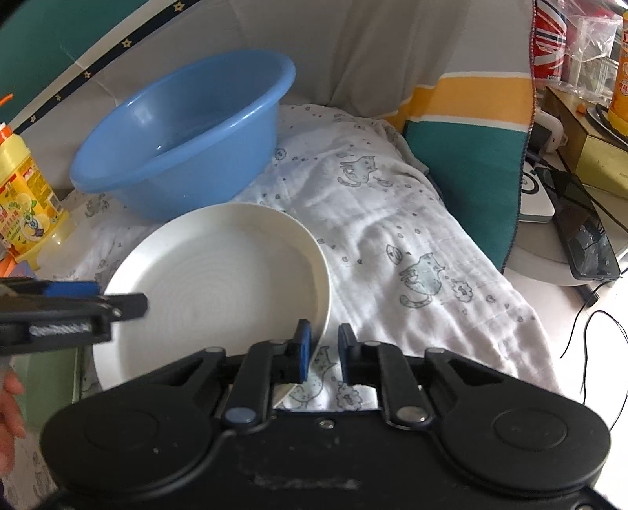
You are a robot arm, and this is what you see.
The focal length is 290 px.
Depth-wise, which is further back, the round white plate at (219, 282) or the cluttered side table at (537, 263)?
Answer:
The cluttered side table
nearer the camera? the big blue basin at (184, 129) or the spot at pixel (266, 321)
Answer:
The spot at pixel (266, 321)
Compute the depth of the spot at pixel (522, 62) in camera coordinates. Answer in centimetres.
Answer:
Around 17.6 cm
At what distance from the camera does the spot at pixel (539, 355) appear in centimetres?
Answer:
Around 13.5 cm
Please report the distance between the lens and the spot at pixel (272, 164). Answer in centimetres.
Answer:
Around 30.0 cm
